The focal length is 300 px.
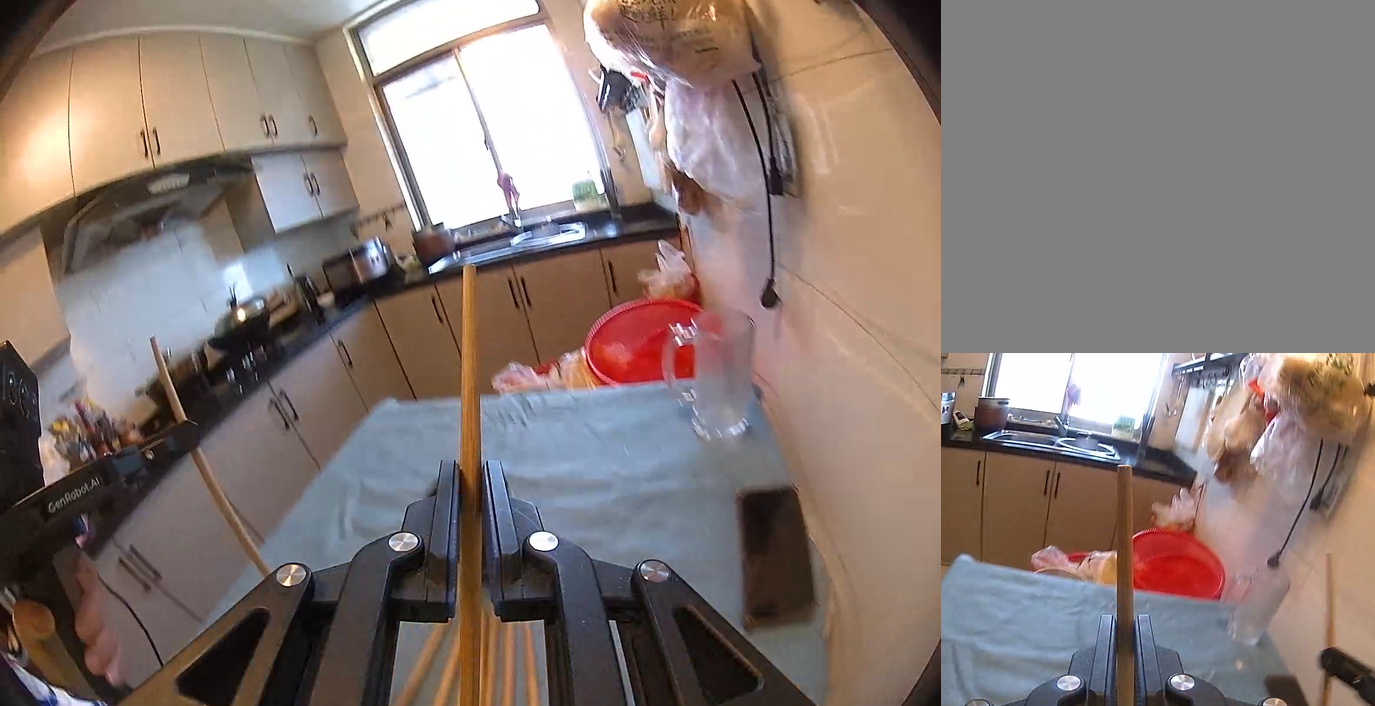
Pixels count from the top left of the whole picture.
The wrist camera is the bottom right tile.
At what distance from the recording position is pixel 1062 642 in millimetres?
438

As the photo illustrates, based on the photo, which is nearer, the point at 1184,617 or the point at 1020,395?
the point at 1184,617

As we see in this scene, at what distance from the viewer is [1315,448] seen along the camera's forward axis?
2.233ft

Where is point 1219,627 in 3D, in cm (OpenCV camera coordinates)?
(13.4, 20.7, 60.5)

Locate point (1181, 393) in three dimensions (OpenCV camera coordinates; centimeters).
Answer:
(15.9, -82.5, 167.5)

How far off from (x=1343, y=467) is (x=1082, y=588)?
0.67m

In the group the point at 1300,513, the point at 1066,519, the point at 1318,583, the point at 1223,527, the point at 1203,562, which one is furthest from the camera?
the point at 1066,519

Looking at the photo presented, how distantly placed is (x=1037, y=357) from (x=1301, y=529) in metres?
1.86

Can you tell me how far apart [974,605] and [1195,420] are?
56.66 inches

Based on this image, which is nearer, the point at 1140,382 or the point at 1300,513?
the point at 1300,513

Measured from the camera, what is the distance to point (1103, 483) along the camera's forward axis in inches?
56.95

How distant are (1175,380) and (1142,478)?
2.510 ft

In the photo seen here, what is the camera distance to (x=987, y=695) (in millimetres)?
298

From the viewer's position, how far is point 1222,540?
1.14 m

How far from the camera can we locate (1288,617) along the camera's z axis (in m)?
0.71

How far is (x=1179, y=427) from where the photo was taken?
69.31 inches

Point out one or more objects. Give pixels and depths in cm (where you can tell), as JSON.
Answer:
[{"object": "red basin", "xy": [1176, 569], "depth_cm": 105.8}, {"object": "wooden chopstick", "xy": [1125, 540]}, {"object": "grey-blue towel", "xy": [1011, 616], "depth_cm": 44.6}, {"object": "glass mug", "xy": [1254, 612]}]

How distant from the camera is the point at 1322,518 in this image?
66.4cm
